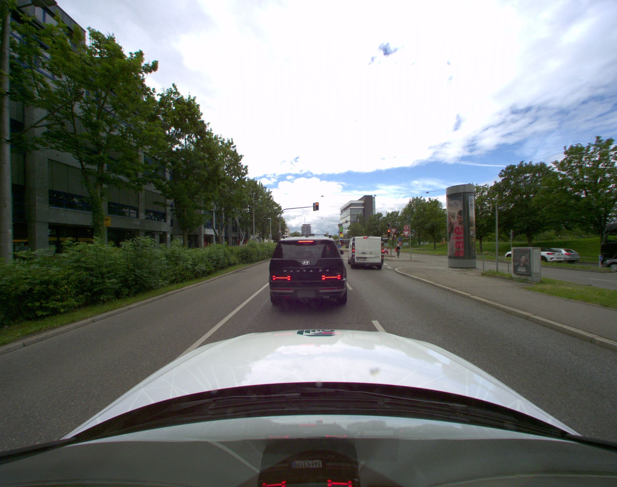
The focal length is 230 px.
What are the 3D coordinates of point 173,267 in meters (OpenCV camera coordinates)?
(-5.65, 1.01, 9.34)

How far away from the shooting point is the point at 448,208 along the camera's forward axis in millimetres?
13996

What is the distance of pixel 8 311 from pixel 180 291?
406cm

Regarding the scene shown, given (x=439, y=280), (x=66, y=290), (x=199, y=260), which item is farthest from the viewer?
(x=199, y=260)

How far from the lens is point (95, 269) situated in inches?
244

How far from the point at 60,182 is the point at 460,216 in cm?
2414

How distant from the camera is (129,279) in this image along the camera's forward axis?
699 centimetres

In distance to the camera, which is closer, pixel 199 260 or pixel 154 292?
pixel 154 292

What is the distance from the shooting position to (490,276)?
9414 mm

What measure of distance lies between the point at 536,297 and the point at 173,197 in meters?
20.9

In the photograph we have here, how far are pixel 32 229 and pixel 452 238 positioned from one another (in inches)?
943

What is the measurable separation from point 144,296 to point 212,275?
16.2 ft

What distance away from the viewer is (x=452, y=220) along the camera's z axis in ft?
44.8

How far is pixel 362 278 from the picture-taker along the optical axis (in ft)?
33.3

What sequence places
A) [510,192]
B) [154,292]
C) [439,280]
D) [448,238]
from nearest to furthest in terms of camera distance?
[154,292] < [439,280] < [448,238] < [510,192]

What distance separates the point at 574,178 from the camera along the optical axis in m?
21.6

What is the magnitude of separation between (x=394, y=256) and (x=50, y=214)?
97.4 ft

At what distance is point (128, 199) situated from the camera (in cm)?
1937

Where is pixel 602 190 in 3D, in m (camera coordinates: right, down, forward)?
(25.27, -4.47, 20.14)

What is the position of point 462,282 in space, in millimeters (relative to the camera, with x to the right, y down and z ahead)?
(5247, 1389, 8099)

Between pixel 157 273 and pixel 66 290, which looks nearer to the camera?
pixel 66 290

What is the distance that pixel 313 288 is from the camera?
16.5 feet

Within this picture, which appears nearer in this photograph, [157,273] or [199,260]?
[157,273]
